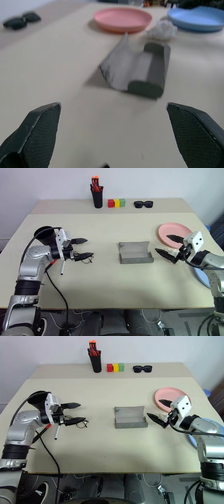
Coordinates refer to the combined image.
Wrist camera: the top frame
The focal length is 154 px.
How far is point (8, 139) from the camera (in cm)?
6.2
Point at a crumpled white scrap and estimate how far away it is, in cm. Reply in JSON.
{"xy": [163, 29], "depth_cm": 39.9}
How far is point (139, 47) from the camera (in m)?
0.381
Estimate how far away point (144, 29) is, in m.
0.467
